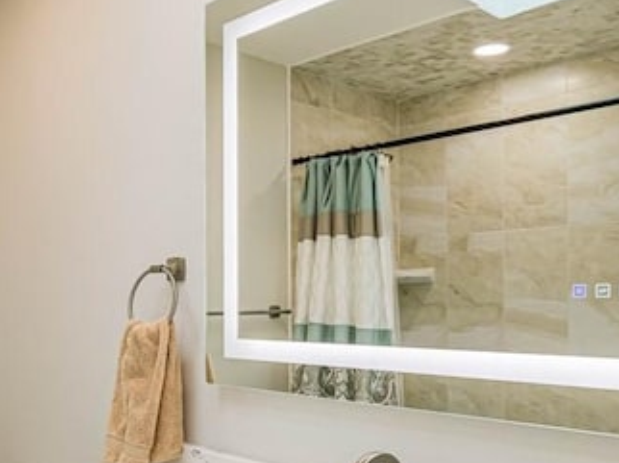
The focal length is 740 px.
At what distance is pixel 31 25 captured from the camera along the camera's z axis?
2.23 metres

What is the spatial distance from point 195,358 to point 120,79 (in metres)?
0.75

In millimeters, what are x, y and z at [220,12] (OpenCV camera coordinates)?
(-193, -458, 1594)

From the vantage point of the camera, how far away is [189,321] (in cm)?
163

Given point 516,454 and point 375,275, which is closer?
point 516,454

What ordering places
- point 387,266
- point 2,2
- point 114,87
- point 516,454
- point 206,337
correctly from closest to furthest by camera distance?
1. point 516,454
2. point 387,266
3. point 206,337
4. point 114,87
5. point 2,2

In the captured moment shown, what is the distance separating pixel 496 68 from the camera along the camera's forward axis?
1.20 metres

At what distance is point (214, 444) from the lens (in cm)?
154

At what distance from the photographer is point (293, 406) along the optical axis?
1.39 meters

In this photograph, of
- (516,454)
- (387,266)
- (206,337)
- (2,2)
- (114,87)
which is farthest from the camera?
(2,2)

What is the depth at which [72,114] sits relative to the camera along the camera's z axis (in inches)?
79.8

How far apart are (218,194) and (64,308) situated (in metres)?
0.72

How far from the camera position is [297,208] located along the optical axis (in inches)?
57.2

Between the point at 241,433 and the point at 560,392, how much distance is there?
674 millimetres

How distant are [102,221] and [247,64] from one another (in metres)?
0.62

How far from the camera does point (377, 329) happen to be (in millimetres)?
1290

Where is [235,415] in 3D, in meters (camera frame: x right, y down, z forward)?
(-0.15, 0.38, 1.50)

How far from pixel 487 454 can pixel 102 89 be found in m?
1.34

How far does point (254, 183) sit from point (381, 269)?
1.17 ft

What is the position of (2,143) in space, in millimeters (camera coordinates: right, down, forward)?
(-1005, -293, 2346)

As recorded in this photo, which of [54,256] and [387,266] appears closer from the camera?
[387,266]

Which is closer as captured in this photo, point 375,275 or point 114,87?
point 375,275

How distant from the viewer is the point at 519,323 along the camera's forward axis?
1116mm
